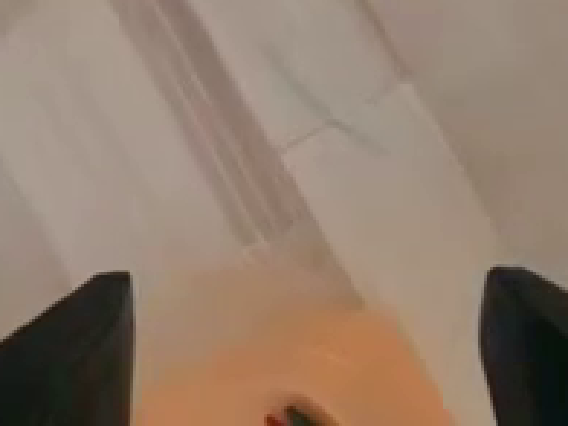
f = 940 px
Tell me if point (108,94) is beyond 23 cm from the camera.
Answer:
Yep
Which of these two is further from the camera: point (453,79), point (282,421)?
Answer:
Point (282,421) is farther.
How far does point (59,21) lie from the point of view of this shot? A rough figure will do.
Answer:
I'd estimate 29 cm.
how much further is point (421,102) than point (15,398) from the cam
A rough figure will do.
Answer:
Approximately 19 cm.
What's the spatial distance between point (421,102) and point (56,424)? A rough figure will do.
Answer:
It comes to 20 cm.
